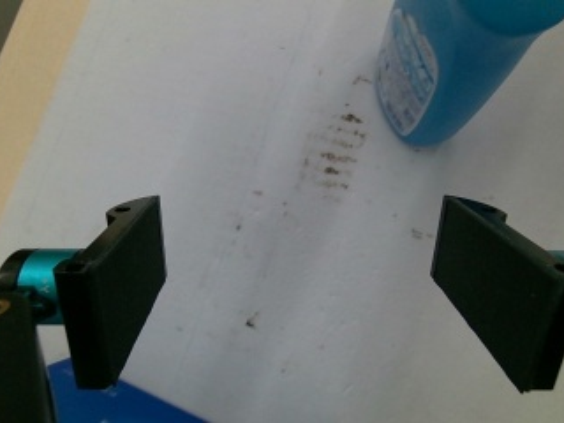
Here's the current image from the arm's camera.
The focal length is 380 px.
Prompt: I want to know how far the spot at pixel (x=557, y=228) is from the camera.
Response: 28.4 centimetres

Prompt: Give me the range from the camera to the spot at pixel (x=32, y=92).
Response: 35.9 centimetres

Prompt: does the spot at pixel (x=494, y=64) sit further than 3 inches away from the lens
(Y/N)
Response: Y

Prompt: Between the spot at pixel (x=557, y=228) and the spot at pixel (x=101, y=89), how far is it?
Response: 38.5 centimetres

